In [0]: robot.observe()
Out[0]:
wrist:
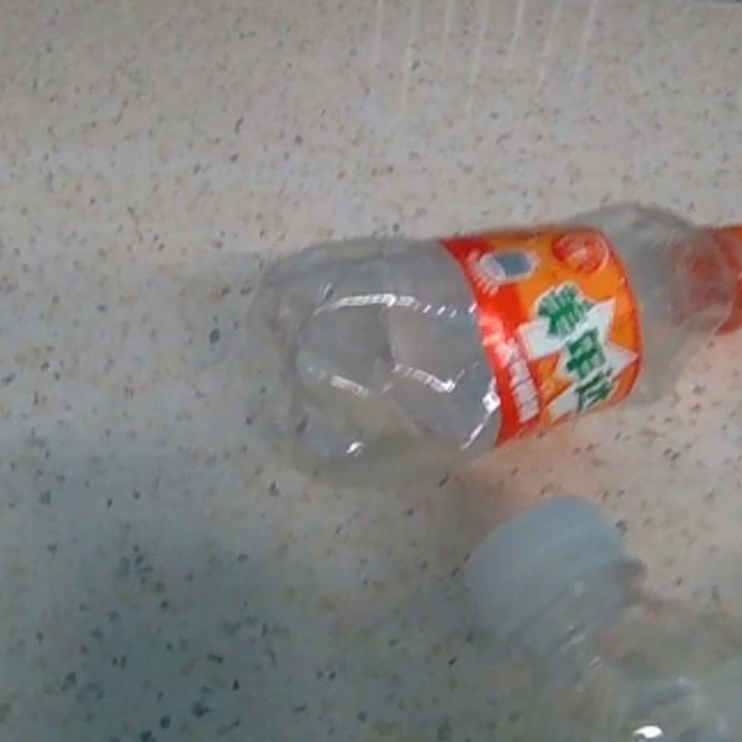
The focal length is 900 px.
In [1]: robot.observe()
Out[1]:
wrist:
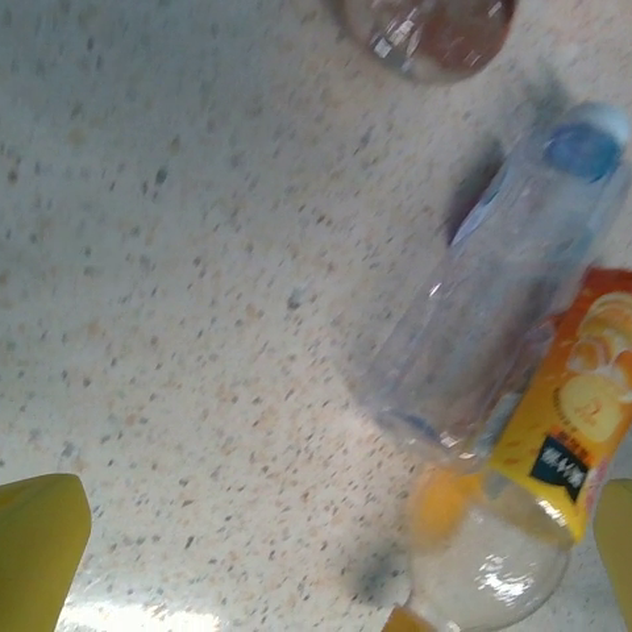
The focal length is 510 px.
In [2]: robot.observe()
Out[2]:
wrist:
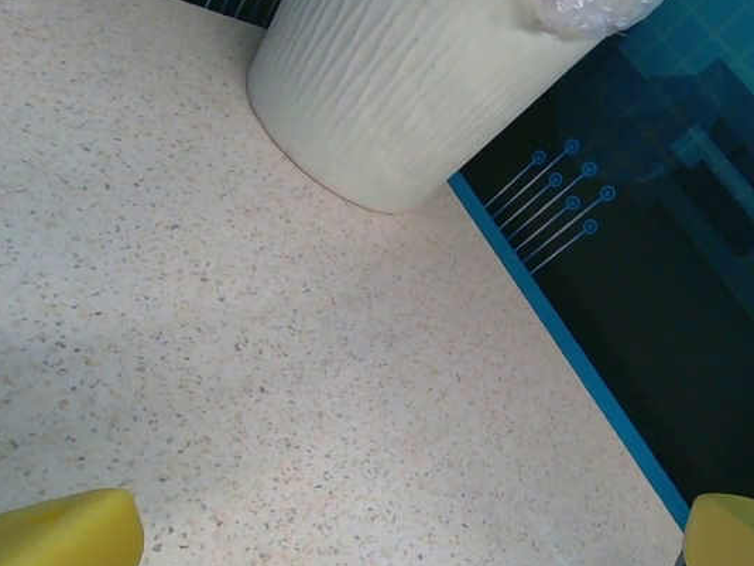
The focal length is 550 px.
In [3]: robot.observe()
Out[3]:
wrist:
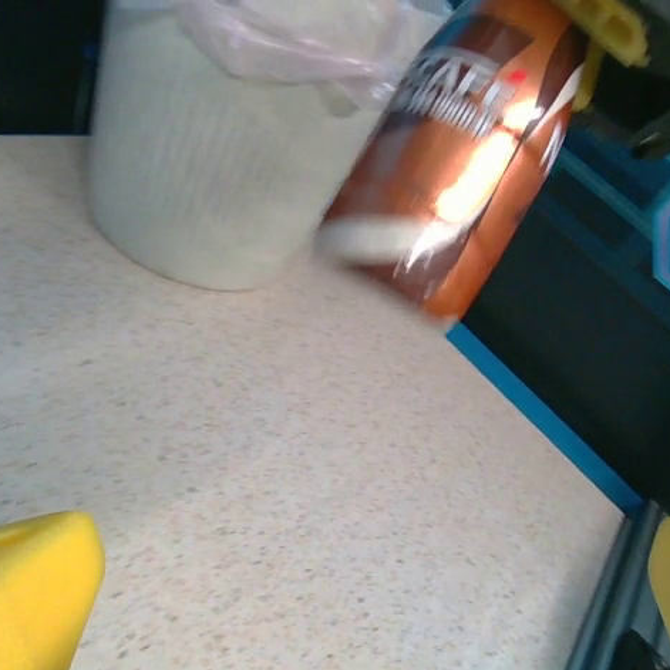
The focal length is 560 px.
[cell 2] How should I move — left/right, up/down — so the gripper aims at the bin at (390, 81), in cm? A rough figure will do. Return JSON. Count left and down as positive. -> {"left_cm": 2, "down_cm": -4}
